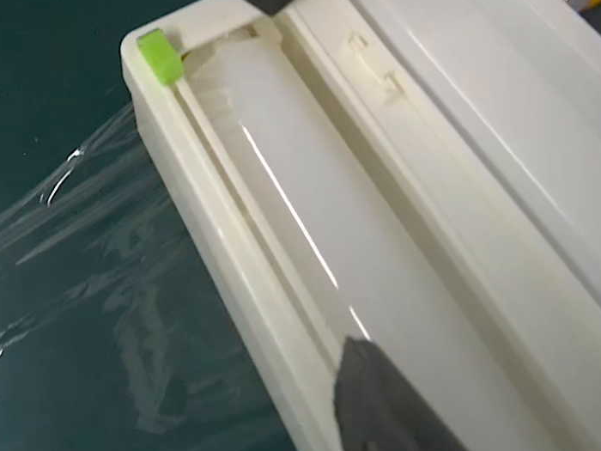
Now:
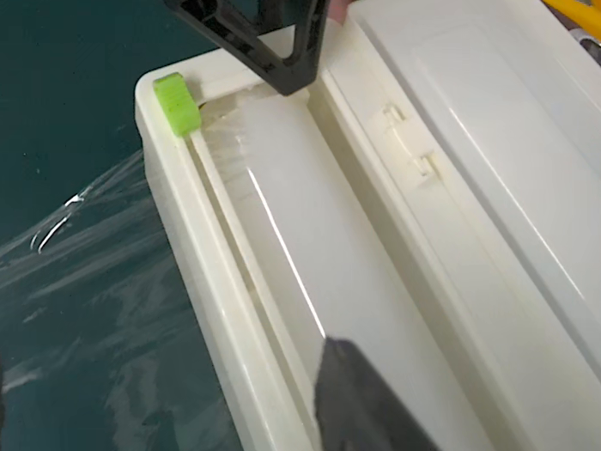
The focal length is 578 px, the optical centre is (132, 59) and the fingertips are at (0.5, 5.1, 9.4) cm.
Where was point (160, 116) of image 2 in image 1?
[145, 70]
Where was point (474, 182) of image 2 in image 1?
[431, 93]
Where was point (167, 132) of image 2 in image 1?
[154, 83]
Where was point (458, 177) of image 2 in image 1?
[422, 93]
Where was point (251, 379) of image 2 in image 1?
[252, 287]
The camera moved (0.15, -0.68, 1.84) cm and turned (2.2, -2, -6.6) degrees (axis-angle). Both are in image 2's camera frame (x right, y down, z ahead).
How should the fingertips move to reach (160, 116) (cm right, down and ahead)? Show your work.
In image 1: (145, 70)
Lens distortion: small, but non-square pixels can throw off triangulation
Estimated depth: about 23.4 cm
Right of the camera = (x - centre x) * depth / focal length = (160 - 132) * 23.4 / 578 = 1.1 cm
Down from the camera = (y - centre y) * depth / focal length = (116 - 59) * 23.4 / 578 = 2.3 cm
Offset = (right, down, depth) - fingertips = (1.1, 2.3, 23.4) - (0.5, 5.1, 9.4) = (0.6, -2.8, 14.0) cm
Would closing now pinch that exact spot? no
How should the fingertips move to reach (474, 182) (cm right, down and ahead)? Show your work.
In image 1: (431, 93)
Lens distortion: small, but non-square pixels can throw off triangulation
Estimated depth: about 22.1 cm
Right of the camera: about 13.1 cm
Down from the camera: about 4.4 cm
Offset = (right, down, depth) - fingertips = (13.1, 4.4, 22.1) - (0.5, 5.1, 9.4) = (12.6, -0.7, 12.7) cm
Would closing now pinch that exact spot? no
